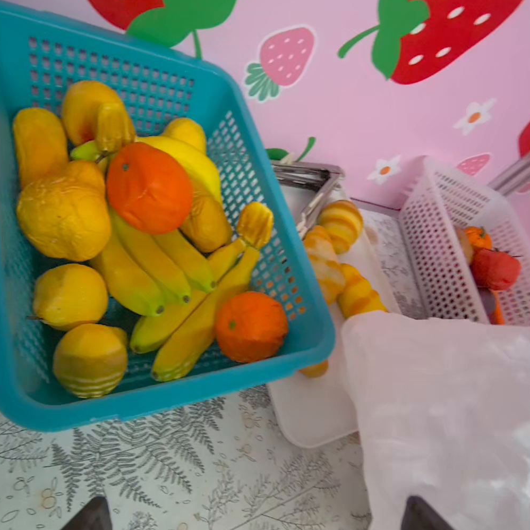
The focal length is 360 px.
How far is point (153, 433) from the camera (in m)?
0.323
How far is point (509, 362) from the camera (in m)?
0.172
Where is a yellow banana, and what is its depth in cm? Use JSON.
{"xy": [133, 288], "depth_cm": 31.2}
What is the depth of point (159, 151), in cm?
32.4
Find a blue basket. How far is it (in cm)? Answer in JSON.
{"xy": [27, 51], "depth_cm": 33.4}
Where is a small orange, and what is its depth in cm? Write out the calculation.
Position in the image: (250, 327)
Opposite edges: (217, 340), (285, 313)
Span in pixels = √((285 − 217)² + (340 − 313)²) = 73 px
Actual span ≈ 6.9 cm
Distance = focal length × actual span / span in pixels = 360 × 6.9 / 73 = 34.0 cm
